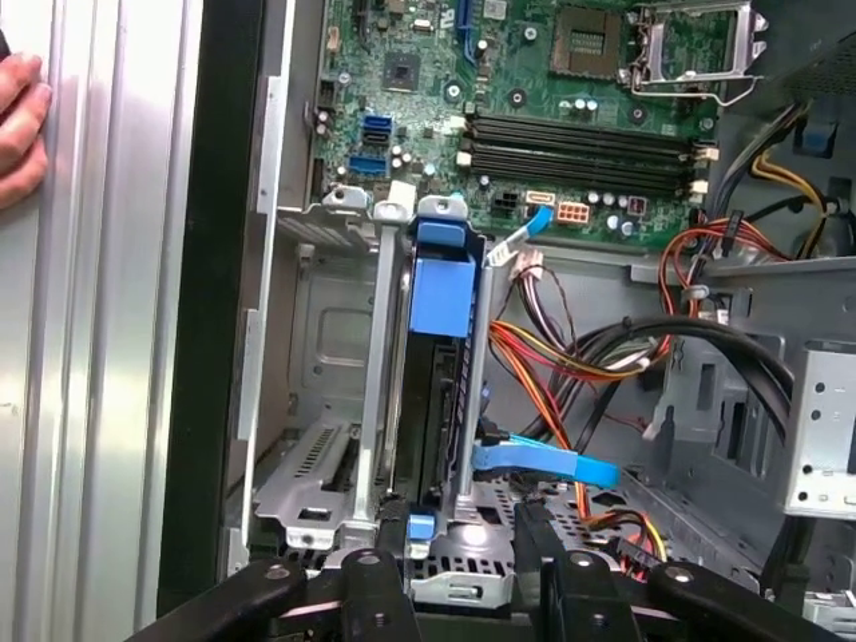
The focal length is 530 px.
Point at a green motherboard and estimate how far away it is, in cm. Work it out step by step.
Pixel: (518, 72)
Endpoints: (319, 94), (713, 132)
Size in the image = sqrt((713 - 319)^2 + (132 - 94)^2) = 396 px
Actual size ≈ 24.4 cm
Depth = focal length * actual size / size in the image = 530 * 24.4 / 396 = 32.7 cm
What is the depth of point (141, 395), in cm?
34.6
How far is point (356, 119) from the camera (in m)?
0.322
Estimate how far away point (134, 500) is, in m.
0.351
